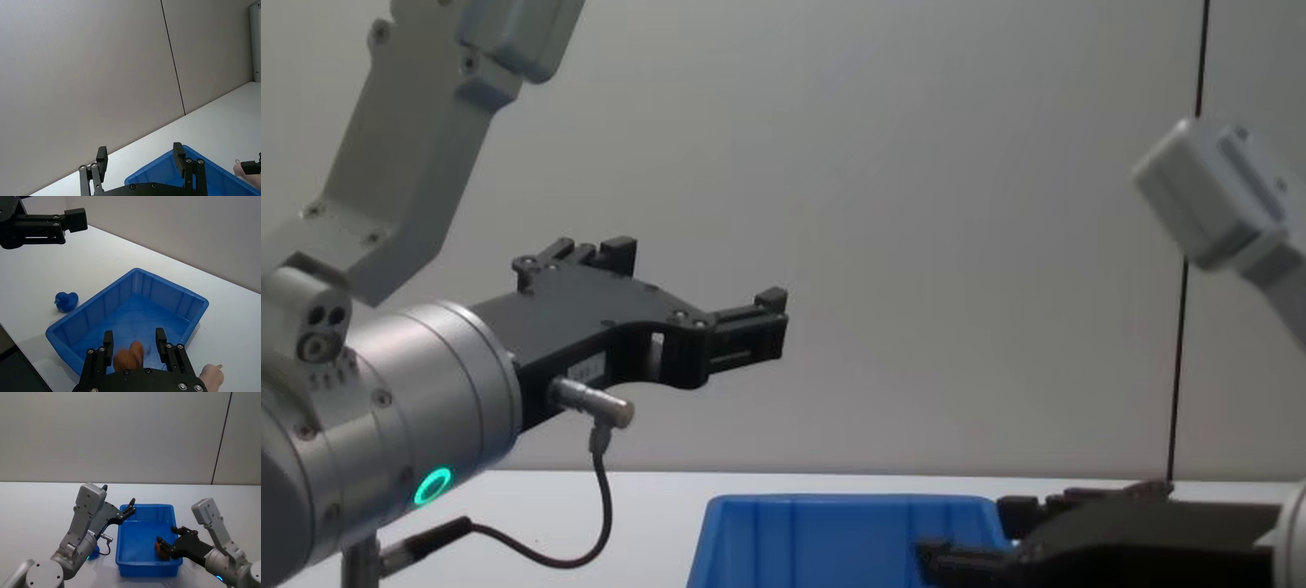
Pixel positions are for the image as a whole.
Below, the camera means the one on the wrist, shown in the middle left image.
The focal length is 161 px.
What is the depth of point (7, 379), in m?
0.841
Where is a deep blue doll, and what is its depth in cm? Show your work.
Location: (65, 301)
Opposite edges: (54, 302), (77, 302)
Apparent size = 77 - 54 = 23 px
Physical size ≈ 4.9 cm
Depth = focal length × physical size / apparent size = 161 × 4.9 / 23 = 34.3 cm
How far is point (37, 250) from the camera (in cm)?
55.8
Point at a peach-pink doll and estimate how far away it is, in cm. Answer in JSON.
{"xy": [210, 375], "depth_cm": 22.9}
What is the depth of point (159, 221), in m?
0.529
